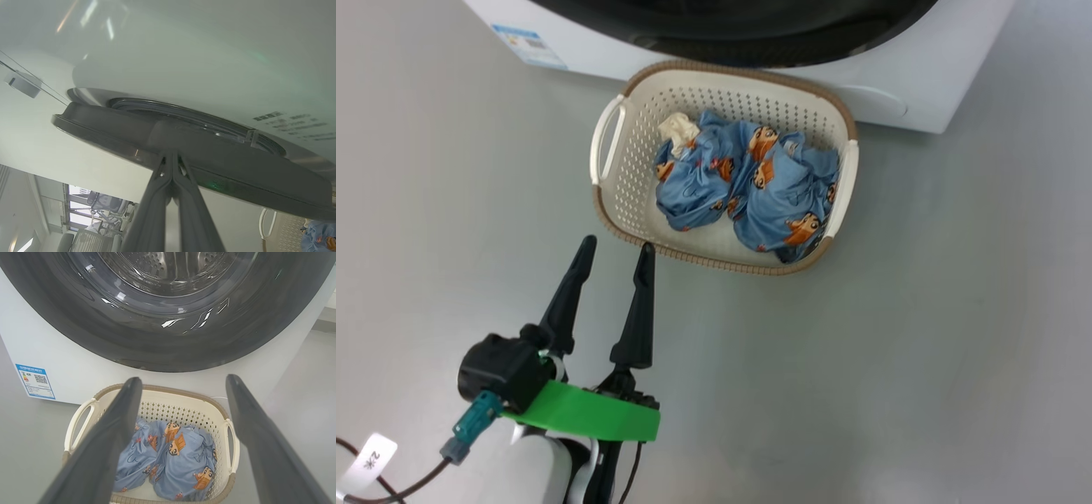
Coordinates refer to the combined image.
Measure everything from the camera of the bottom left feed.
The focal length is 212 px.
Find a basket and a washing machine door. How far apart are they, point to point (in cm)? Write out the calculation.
Basket: pixel (190, 408), depth ≈ 51.1 cm
Washing machine door: pixel (43, 301), depth ≈ 33.5 cm
Offset across the image ≈ 31.9 cm
Depth offset = 51.1 − 33.5 = 17.6 cm
Straight-line distance = √(offset across the image² + depth offset²) = √(31.9² + 17.6²) = 36.4 cm
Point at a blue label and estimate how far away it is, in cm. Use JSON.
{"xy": [35, 381], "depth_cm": 49.9}
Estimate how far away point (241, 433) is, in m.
0.083
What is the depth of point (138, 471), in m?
0.405
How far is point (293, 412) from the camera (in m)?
0.713
